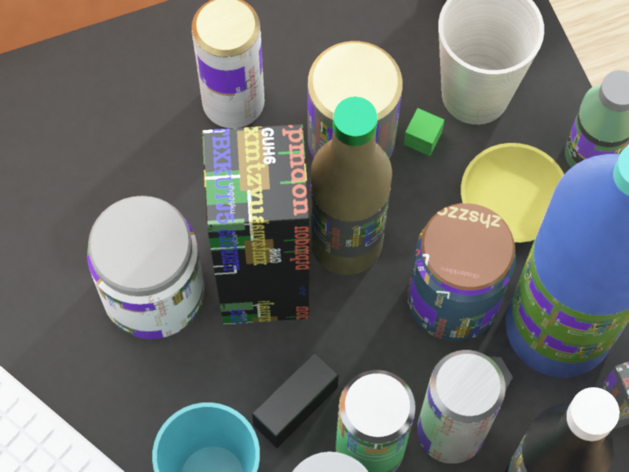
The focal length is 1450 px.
Question: The bowl located at (513, 186): more than 3000 millimeters from the lens or not? Answer yes or no.
Answer: no

Question: Point (211, 163) closer than point (519, 55)? Answer yes or no.
Answer: yes

Question: What's the range from the camera to the can located at (375, 420)? Use a full sentence.
Answer: Measured from the camera, the can located at (375, 420) is 1008 millimeters away.

Question: What depth would a depth sensor at the camera report for point (395, 66)? Use a full sentence.
Answer: The z-distance from the camera to point (395, 66) is 1140 millimeters.

